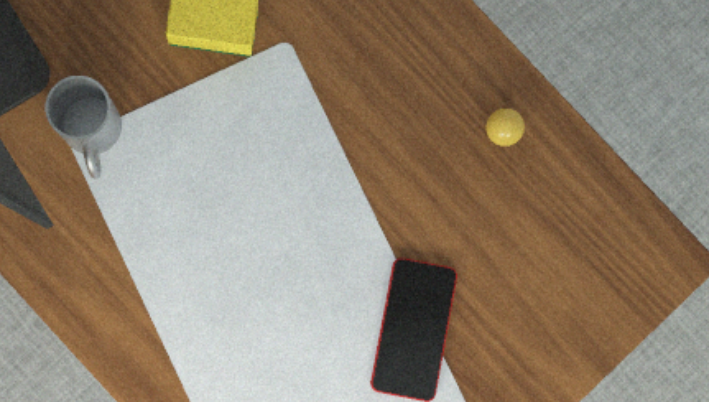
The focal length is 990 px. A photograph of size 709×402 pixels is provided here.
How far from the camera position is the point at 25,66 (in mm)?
1122

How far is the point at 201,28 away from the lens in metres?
1.119

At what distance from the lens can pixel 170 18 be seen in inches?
43.98

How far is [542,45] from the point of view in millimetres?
2042

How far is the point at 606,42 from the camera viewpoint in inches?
80.90
